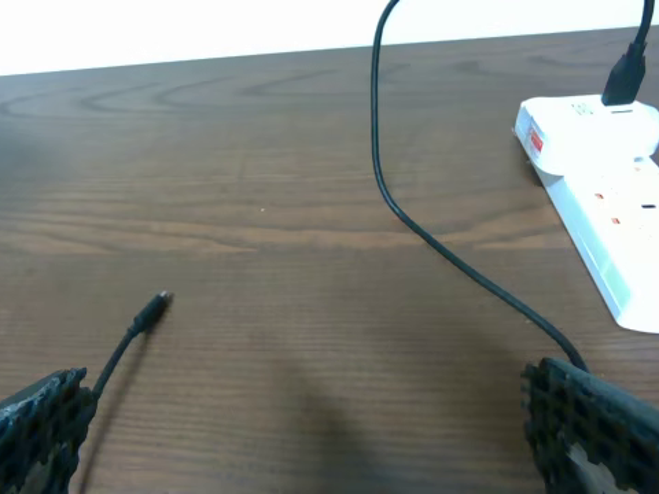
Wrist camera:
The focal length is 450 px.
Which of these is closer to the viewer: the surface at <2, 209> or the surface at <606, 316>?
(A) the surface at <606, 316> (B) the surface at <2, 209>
(A)
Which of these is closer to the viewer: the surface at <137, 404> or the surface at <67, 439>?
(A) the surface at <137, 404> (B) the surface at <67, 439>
(B)
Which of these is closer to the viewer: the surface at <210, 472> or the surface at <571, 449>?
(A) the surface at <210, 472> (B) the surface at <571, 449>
(B)
